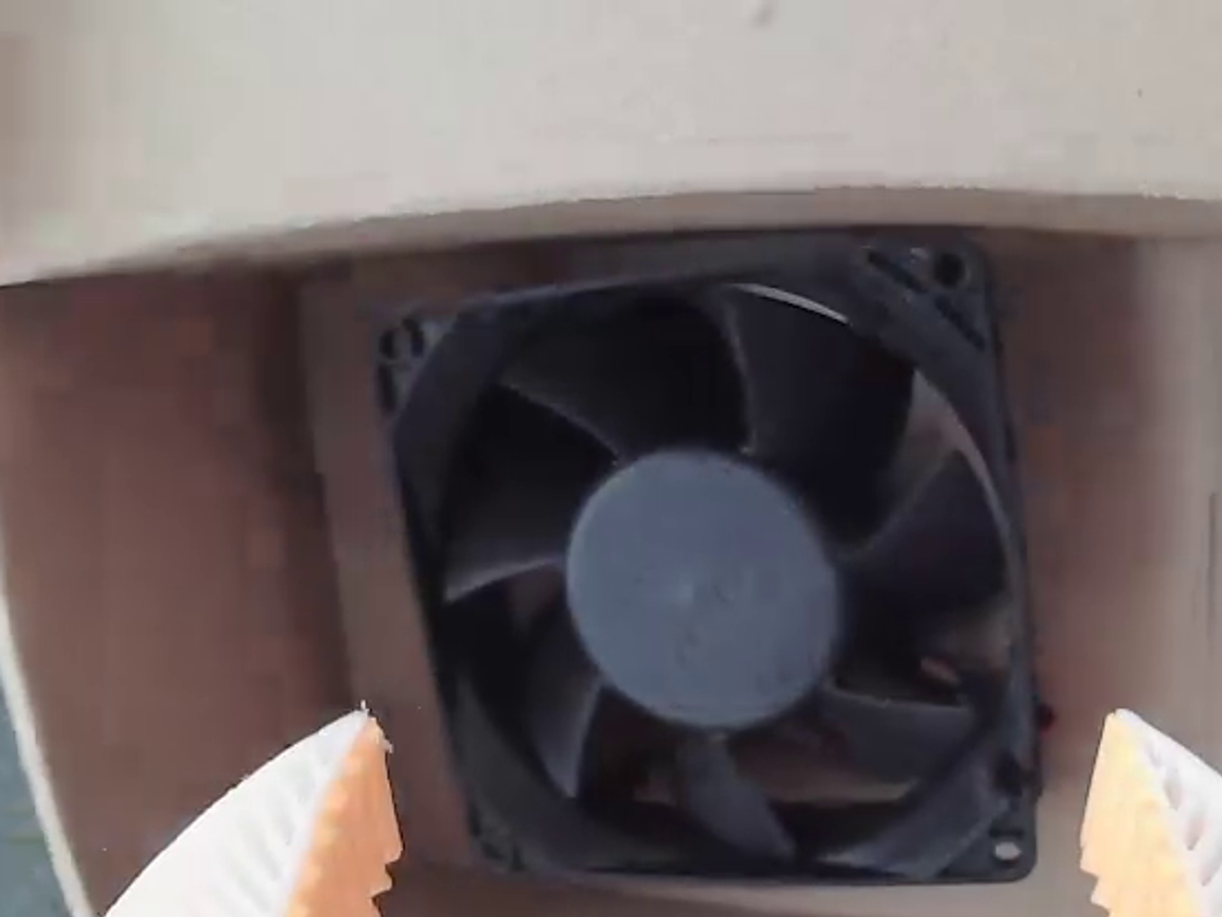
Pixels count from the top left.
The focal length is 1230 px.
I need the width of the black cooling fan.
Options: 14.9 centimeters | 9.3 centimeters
9.3 centimeters

